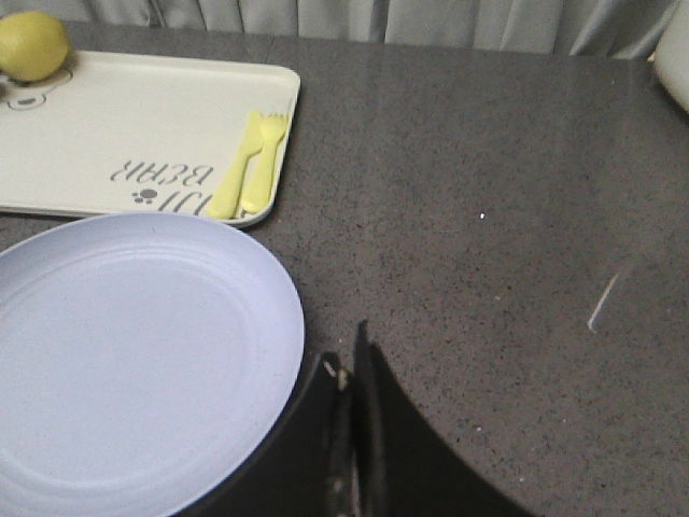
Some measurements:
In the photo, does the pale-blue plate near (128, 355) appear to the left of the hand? Yes.
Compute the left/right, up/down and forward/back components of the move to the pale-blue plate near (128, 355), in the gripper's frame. Left by 140 mm, down by 114 mm, forward by 195 mm.
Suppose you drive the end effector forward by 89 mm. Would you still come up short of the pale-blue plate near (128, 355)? Yes.
